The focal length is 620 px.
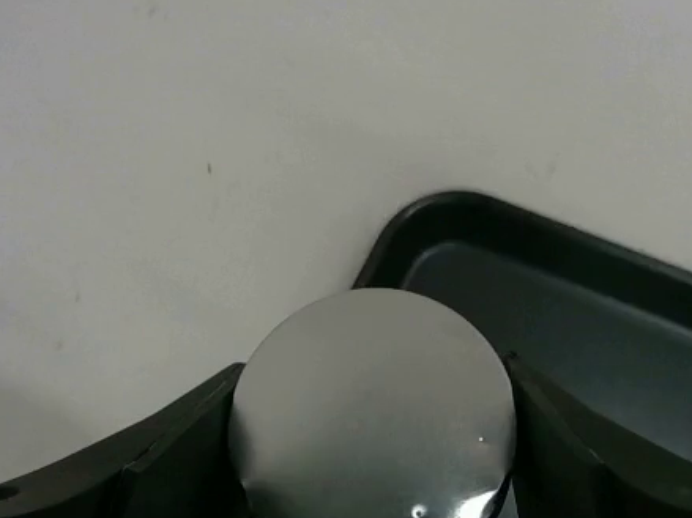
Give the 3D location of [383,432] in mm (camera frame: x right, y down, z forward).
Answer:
(7, 32, 114)

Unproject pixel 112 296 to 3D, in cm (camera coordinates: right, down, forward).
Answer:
(-11.1, 1.8, 30.5)

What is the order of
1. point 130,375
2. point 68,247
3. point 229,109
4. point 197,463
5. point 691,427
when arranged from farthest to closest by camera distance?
point 229,109 > point 68,247 > point 130,375 > point 691,427 > point 197,463

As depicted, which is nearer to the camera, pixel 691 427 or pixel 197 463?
pixel 197 463

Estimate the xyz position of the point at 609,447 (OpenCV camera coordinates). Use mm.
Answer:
(38, 27, 85)

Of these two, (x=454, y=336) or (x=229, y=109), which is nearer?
(x=454, y=336)

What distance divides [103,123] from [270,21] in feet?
0.356

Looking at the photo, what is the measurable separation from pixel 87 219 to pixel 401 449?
259 mm

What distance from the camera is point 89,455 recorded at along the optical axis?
0.093m

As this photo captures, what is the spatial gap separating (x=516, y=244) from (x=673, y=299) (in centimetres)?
7.3

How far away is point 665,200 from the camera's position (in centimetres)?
29.0

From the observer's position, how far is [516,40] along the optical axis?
0.340 metres

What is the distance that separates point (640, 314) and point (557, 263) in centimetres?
4.4

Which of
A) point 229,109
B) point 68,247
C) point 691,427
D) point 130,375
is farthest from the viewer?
point 229,109

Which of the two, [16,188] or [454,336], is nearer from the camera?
[454,336]

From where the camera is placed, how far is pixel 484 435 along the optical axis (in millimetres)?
113

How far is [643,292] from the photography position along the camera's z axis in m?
0.263

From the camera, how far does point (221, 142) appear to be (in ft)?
1.094

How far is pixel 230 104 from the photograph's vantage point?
0.343 m

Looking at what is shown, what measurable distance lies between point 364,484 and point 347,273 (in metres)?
0.188

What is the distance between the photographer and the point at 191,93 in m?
0.349

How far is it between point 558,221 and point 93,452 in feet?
0.726

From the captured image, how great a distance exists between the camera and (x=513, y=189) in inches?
11.91
